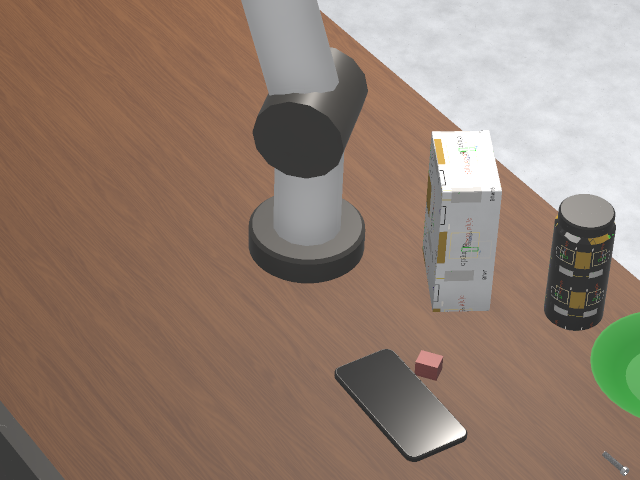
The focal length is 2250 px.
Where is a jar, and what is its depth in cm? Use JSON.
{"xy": [580, 262], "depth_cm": 238.1}
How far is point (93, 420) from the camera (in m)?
2.324
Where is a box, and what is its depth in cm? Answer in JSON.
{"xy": [461, 220], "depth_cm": 238.5}
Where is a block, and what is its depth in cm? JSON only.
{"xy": [428, 365], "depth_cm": 237.5}
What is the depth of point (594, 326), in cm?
245.8
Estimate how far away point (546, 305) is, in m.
2.453
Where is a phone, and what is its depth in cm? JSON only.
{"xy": [400, 405], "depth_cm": 234.3}
